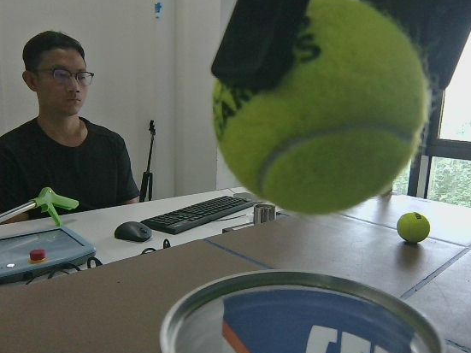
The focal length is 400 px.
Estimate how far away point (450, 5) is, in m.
0.229
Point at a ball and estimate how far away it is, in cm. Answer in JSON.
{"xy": [321, 141], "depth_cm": 15.5}
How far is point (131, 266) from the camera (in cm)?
65.9
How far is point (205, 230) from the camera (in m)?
1.193
